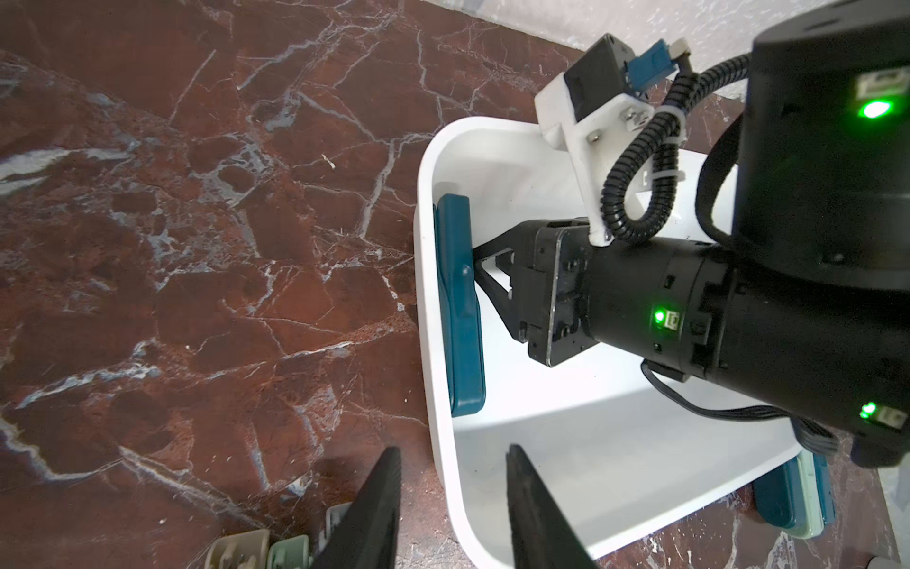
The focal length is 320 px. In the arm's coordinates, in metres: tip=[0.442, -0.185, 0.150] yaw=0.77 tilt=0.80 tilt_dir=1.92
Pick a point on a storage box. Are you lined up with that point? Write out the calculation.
Storage box: pixel (427, 295)
Where the gripper would land, going straight down: (376, 409)
Gap right in the image ≈ 0.011 m
Gap up in the image ≈ 0.060 m
Image right, in the arm's axes = (cos(yaw), sin(yaw)) = (cos(0.77), sin(0.77)) = (0.718, 0.696)
Image up, in the arm's axes = (-sin(yaw), cos(yaw)) = (-0.696, 0.718)
Move = gap right * image right + gap up * image up = 0.011 * (0.718, 0.696) + 0.060 * (-0.696, 0.718) = (-0.034, 0.051) m
Target = tip + move = (0.442, -0.185) + (-0.034, 0.051) = (0.408, -0.134) m
Length of the move = sqrt((-0.034)^2 + 0.051^2) = 0.061 m
Lined up (within 0.02 m)? 0.061 >= 0.02, so no
